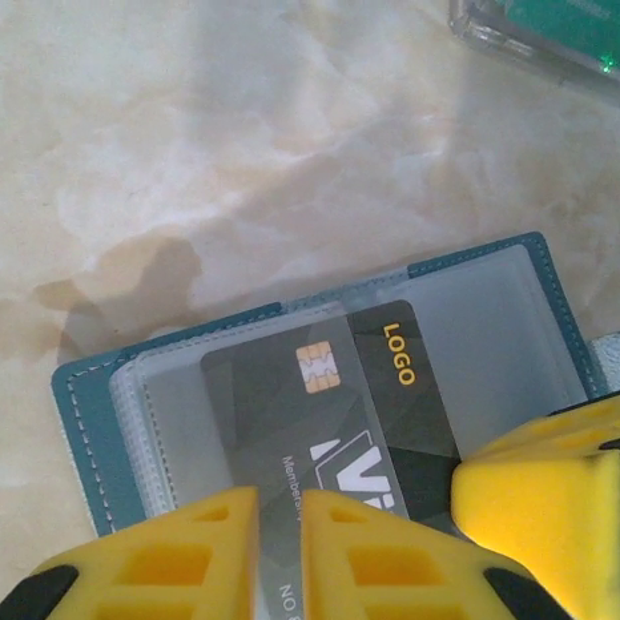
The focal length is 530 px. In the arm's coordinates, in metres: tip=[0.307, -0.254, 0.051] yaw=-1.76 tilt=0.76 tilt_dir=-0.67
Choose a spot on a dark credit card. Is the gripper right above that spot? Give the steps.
Dark credit card: pixel (285, 399)
Spot straight below the gripper: (218, 492)
Offset right in the picture ≈ 0.012 m
Offset up in the picture ≈ 0.023 m
Picture right, in the arm's axes = (cos(yaw), sin(yaw)) = (cos(-1.76), sin(-1.76)) = (-0.188, -0.982)
Picture up, in the arm's axes = (-sin(yaw), cos(yaw)) = (0.982, -0.188)
Move = offset right × picture right + offset up × picture up = 0.012 × (-0.188, -0.982) + 0.023 × (0.982, -0.188) = (0.020, -0.016) m
Target = tip + move = (0.307, -0.254) + (0.020, -0.016) = (0.327, -0.270) m
Distance to move = √(0.020² + (-0.016)²) = 0.026 m
Lined up (within 0.02 m)? 0.026 ≥ 0.02, so no
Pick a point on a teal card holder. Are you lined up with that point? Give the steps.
Teal card holder: pixel (91, 433)
Spot straight below the gripper: (218, 492)
Offset right in the picture ≈ -0.031 m
Offset up in the picture ≈ 0.014 m
Picture right, in the arm's axes = (cos(yaw), sin(yaw)) = (cos(-1.76), sin(-1.76)) = (-0.188, -0.982)
Picture up, in the arm's axes = (-sin(yaw), cos(yaw)) = (0.982, -0.188)
Move = offset right × picture right + offset up × picture up = -0.031 × (-0.188, -0.982) + 0.014 × (0.982, -0.188) = (0.020, 0.028) m
Target = tip + move = (0.307, -0.254) + (0.020, 0.028) = (0.327, -0.226) m
Distance to move = √(0.020² + 0.028²) = 0.034 m
Lined up (within 0.02 m)? 0.034 ≥ 0.02, so no
